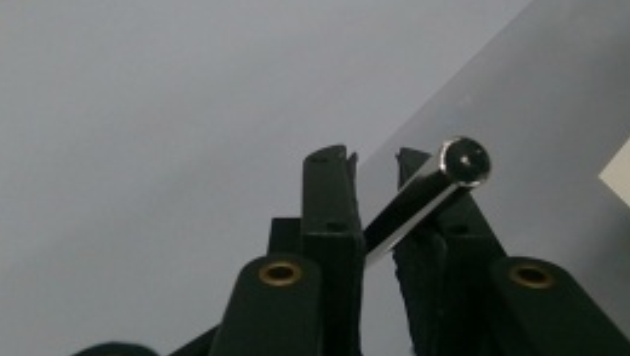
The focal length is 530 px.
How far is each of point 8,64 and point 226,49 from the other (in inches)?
4.87

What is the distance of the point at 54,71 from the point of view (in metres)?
0.29

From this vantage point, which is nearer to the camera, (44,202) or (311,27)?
(44,202)

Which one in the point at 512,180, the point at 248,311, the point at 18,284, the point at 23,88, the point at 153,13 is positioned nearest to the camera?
the point at 248,311

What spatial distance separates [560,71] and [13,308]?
300mm

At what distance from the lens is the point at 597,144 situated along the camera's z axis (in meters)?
0.27

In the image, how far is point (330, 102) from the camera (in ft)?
0.93

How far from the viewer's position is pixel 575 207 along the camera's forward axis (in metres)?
0.25

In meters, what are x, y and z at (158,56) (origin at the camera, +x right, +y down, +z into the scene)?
(-0.089, -0.069, 0.298)

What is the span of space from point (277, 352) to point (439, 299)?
31 mm

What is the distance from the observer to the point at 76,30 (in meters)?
0.31

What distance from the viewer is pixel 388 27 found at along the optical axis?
1.017 feet

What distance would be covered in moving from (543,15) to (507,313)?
0.30m

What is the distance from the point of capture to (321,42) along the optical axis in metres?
0.30

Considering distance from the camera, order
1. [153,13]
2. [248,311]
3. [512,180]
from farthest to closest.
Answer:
[153,13] → [512,180] → [248,311]

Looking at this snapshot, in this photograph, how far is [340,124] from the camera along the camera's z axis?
0.28m

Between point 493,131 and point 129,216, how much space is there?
186 mm

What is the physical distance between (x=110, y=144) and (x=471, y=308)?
23.2cm

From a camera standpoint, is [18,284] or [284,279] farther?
[18,284]

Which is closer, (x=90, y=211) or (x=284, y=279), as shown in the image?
(x=284, y=279)

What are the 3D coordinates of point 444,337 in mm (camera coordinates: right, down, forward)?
(20, 25, 81)

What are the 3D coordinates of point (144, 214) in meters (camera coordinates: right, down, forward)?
(-0.081, 0.017, 0.250)

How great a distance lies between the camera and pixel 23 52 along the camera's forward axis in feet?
0.98
